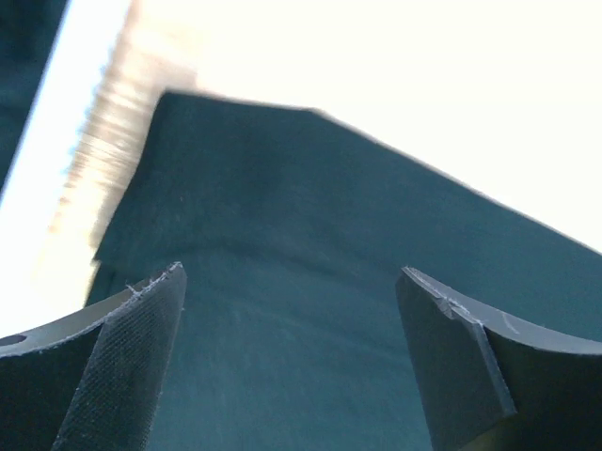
**Question:** Checking: how far is the point at (125,270) from my camera right now? Round it.
**Answer:** I'd say 9 inches.

**Question:** Checking: how far is the point at (128,349) from my camera right now? Round it.
**Answer:** I'd say 4 inches.

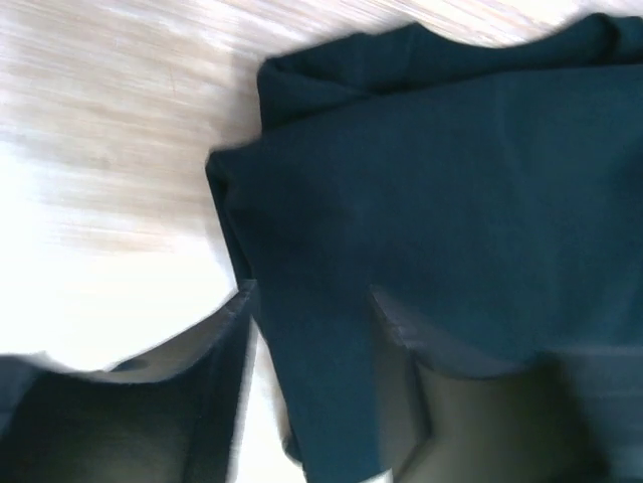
**Question:** Checking: how far is the point at (567,336) from my camera right now? Round it.
**Answer:** I'd say 10 inches.

**Question:** Checking: how far is the point at (288,79) from my camera right now? Round it.
**Answer:** I'd say 7 inches.

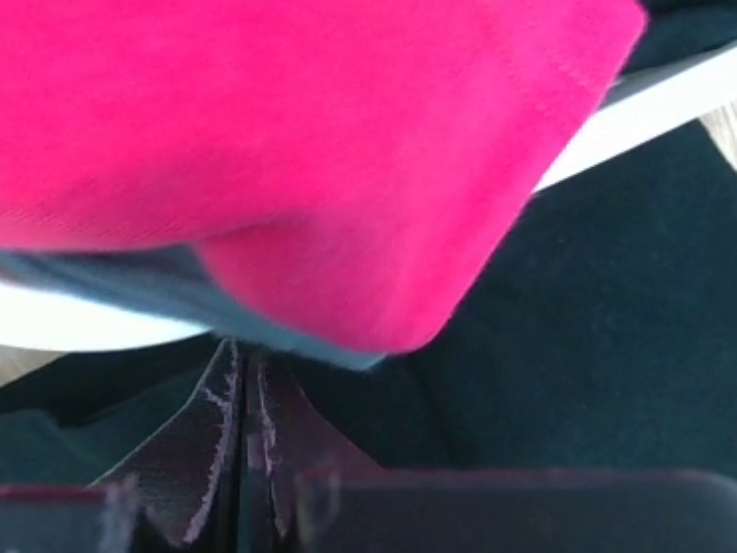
**Question:** Checking: how far is the point at (654,217) from my camera right now? Round it.
**Answer:** I'd say 10 inches.

**Question:** Checking: how far is the point at (286,284) from my camera right now? Round it.
**Answer:** I'd say 4 inches.

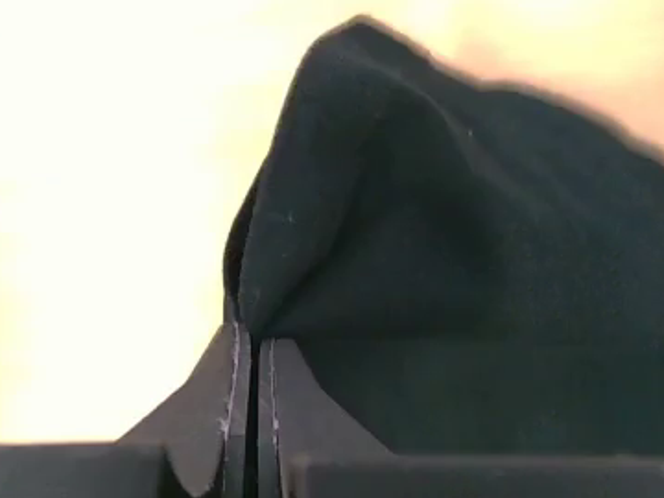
**Question:** Checking: how far is the point at (194,166) from my camera right now? Round it.
**Answer:** I'd say 15 inches.

**Question:** Checking: how far is the point at (310,403) from my camera right now? Round it.
**Answer:** I'd say 4 inches.

